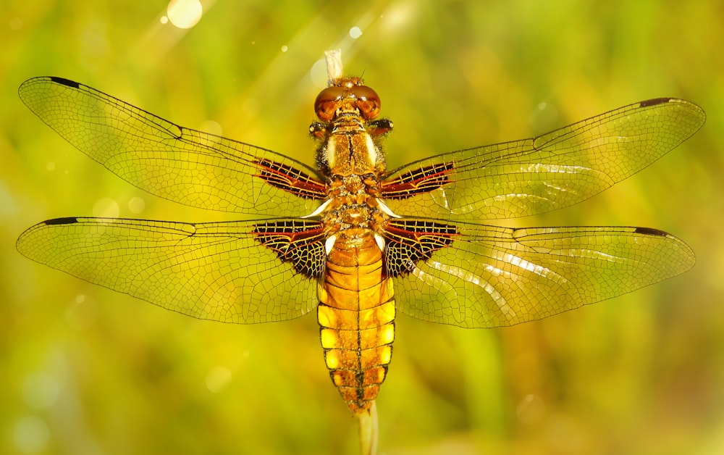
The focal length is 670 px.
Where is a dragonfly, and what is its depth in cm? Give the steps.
Position in the image: (361, 223)
Edges: (32, 228), (691, 253)
Span in the image = √((691 - 32)² + (253 - 228)²) = 659 px
Physical span ≈ 7.2 cm
Distance from the camera = focal length · physical span / span in the image = 670 · 7.2 / 659 = 7.3 cm
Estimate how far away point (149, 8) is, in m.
0.086
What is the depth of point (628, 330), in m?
0.089
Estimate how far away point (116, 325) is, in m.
0.087
